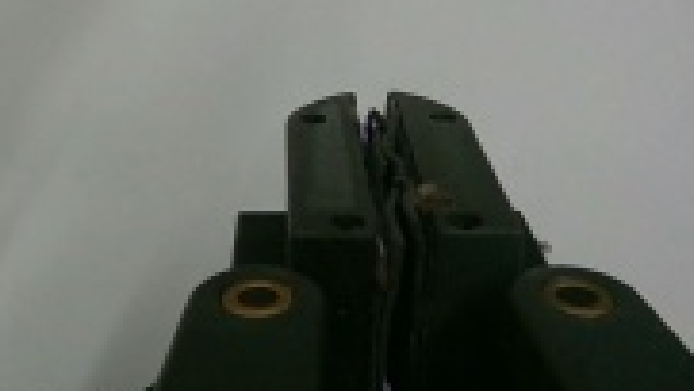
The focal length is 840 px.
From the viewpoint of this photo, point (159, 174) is 175 millimetres away.
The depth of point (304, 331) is 72 millimetres.
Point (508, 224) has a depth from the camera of 84 millimetres.
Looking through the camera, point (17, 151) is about 173 millimetres away.
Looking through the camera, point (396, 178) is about 98 millimetres away.
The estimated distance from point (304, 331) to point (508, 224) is 24 millimetres.
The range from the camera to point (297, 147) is 103 millimetres.
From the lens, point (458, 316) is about 83 millimetres away.
